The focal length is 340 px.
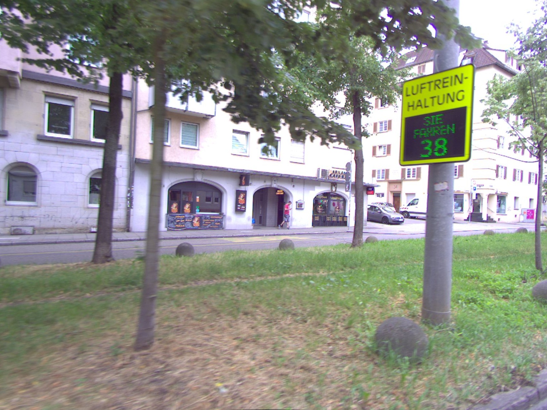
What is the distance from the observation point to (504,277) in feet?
19.3

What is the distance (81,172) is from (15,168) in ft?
8.30

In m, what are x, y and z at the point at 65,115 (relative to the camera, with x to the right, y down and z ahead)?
(-11.82, -4.87, 19.08)

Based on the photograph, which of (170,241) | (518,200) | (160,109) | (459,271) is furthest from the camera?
(518,200)

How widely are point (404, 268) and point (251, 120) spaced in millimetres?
5017

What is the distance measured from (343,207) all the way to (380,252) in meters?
16.4

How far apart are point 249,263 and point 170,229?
11099mm

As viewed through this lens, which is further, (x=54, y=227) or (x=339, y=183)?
(x=339, y=183)

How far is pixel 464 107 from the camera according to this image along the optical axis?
11.9 ft

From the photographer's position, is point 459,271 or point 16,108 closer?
point 459,271

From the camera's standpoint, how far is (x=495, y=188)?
35664mm

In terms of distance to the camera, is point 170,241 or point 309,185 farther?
point 309,185

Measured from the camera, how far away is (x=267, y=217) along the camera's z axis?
23061mm

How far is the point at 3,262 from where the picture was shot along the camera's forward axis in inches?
279

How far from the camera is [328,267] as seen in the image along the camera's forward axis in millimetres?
7062

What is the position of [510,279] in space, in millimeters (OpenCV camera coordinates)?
(4221, 1282, 6015)

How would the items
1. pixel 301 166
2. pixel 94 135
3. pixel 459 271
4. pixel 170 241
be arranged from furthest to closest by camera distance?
pixel 301 166
pixel 94 135
pixel 170 241
pixel 459 271

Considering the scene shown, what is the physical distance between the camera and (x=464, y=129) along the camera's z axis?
3.58m

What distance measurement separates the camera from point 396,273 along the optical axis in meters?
6.05

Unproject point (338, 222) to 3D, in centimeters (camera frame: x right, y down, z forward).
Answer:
(466, 121, 2405)

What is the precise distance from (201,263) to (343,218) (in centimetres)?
1920

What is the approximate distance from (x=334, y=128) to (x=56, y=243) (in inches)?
466

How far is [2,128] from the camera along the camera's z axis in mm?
13940
